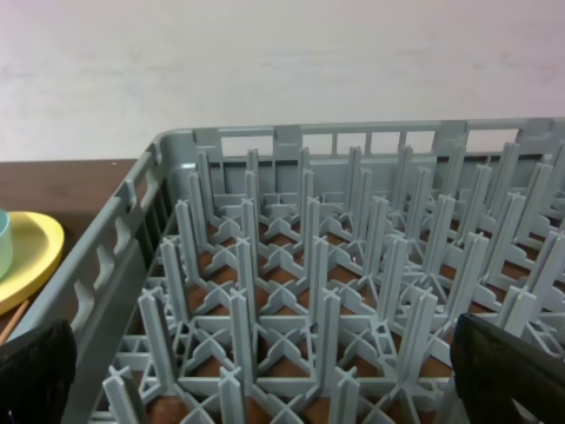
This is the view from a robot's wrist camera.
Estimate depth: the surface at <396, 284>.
About 0.290 m.

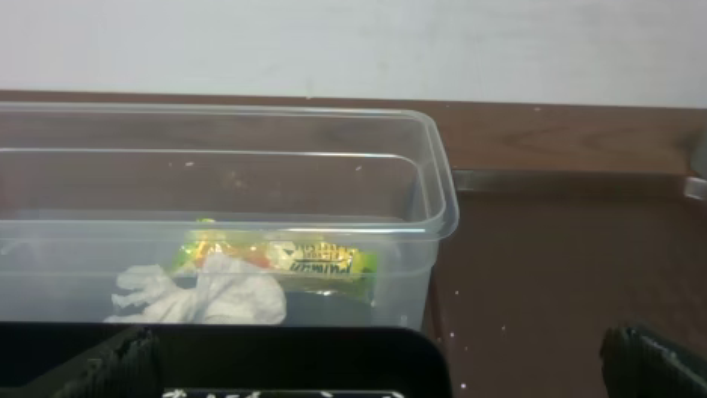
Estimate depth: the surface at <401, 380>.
About 0.271 m.

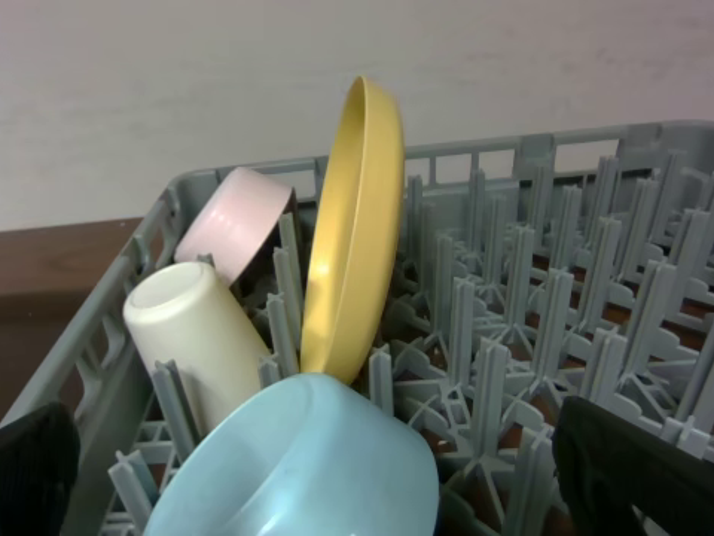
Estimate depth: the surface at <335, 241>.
About 0.353 m.

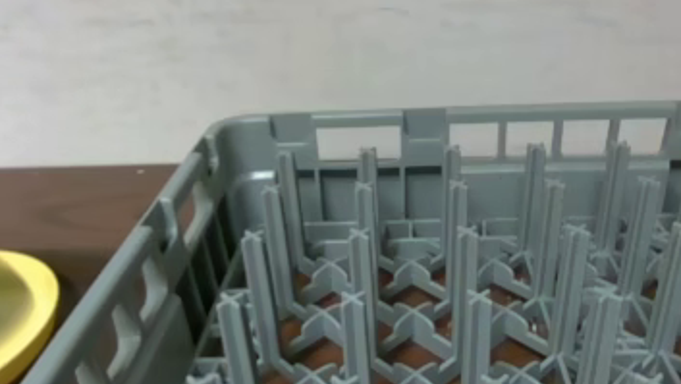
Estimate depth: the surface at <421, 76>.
About 0.564 m.

